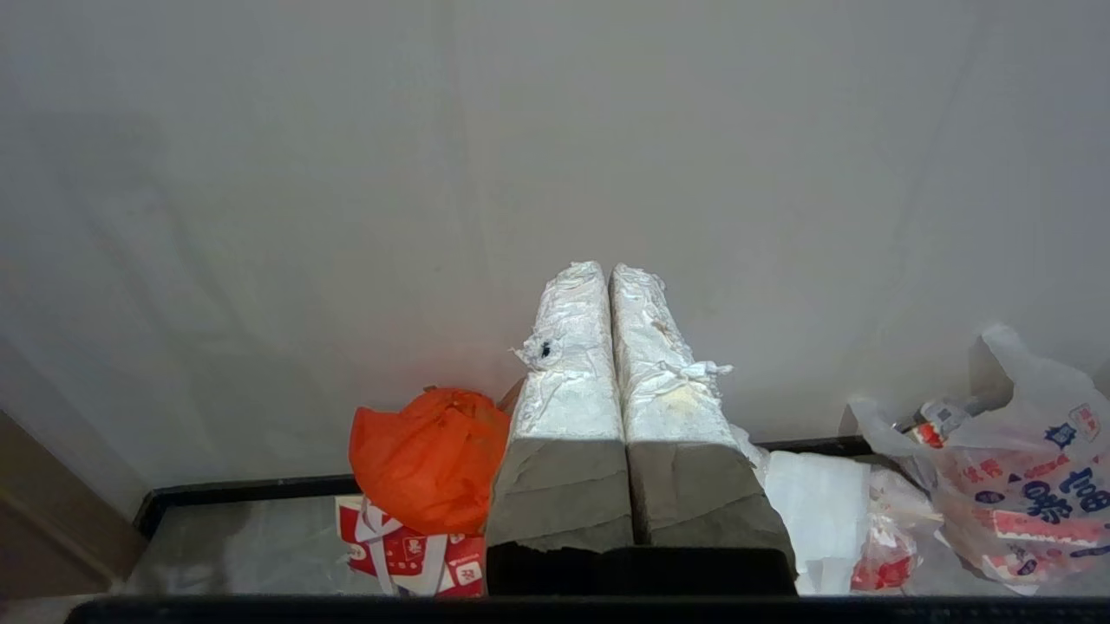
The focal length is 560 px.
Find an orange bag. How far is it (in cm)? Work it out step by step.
Pixel: (426, 451)
Endpoints: (409, 527), (439, 389)
Span in the image = sqrt((439 - 409)^2 + (527 - 389)^2) = 141 px
Physical span: about 18.6 cm
Depth = focal length * physical span / span in the image = 560 * 18.6 / 141 = 73.9 cm
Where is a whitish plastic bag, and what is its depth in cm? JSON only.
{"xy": [1015, 473], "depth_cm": 74.6}
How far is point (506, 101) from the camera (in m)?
0.563
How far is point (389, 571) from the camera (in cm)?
71.6
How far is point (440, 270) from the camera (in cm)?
69.6
